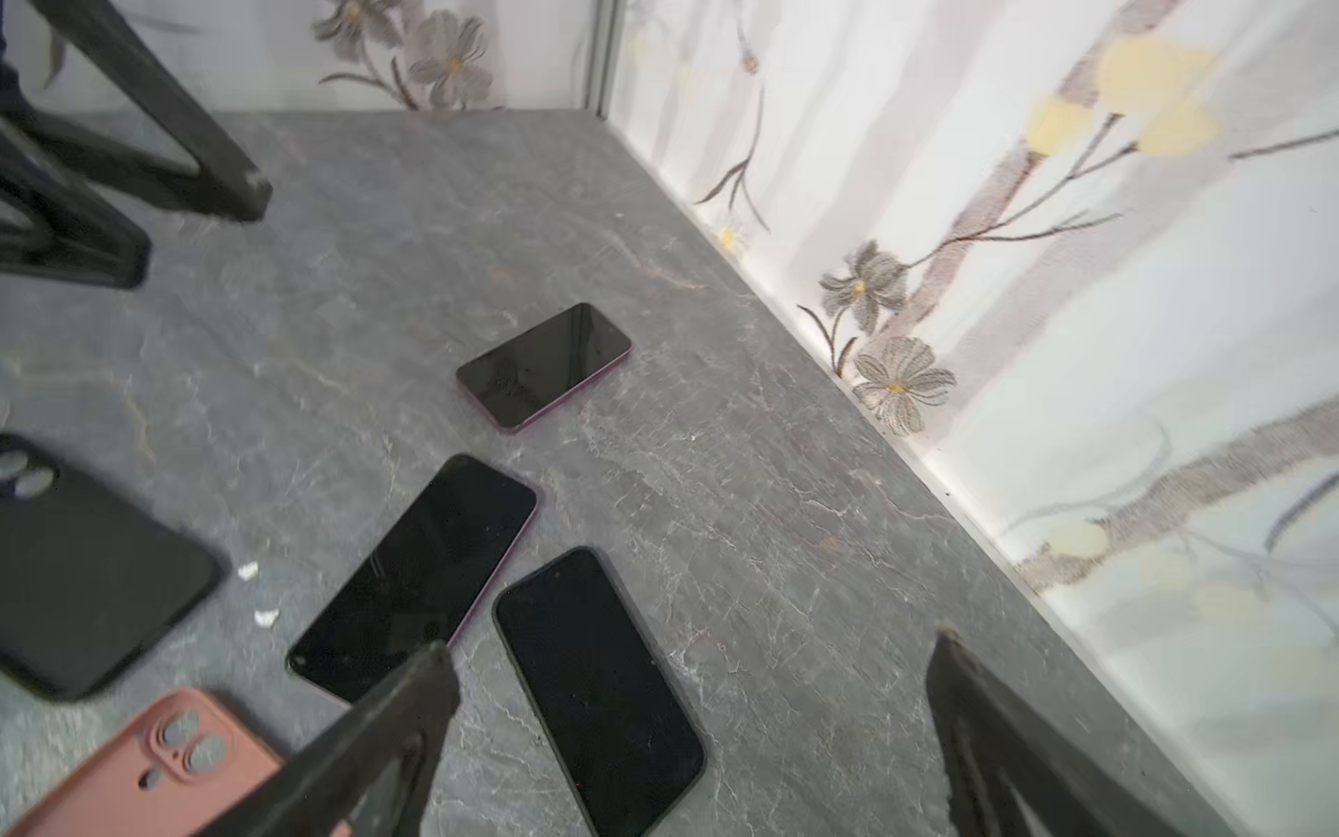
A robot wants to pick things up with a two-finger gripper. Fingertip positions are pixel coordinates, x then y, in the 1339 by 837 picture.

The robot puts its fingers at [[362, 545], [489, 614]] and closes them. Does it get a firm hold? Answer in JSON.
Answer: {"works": true}

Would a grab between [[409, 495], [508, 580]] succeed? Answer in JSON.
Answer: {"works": true}

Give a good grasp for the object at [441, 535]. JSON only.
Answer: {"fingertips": [[372, 532], [496, 604]]}

